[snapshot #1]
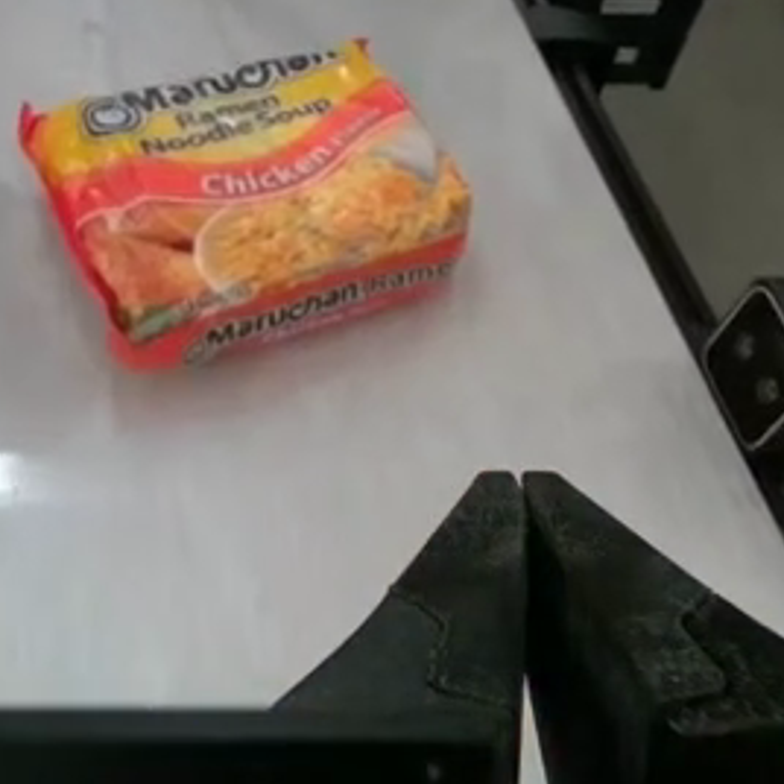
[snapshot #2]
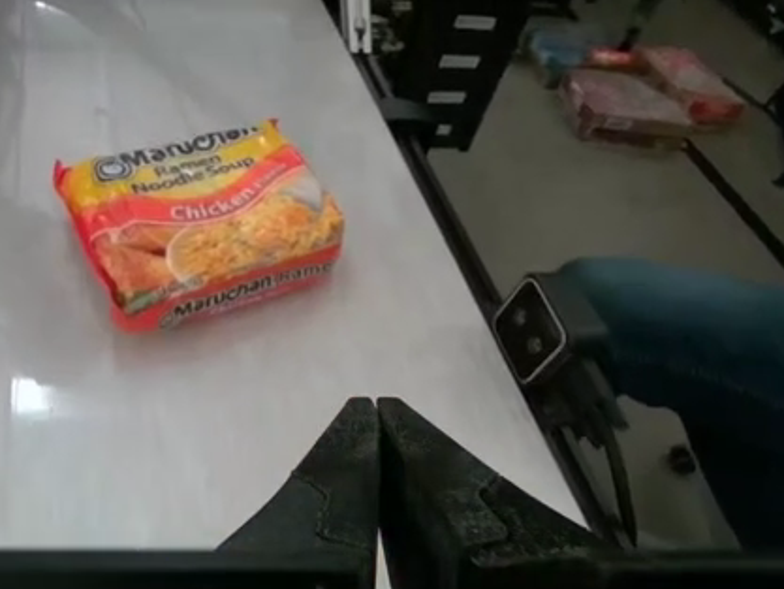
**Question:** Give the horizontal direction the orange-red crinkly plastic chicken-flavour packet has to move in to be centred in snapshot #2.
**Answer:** right

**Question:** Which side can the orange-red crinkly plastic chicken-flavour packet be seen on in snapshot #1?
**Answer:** left

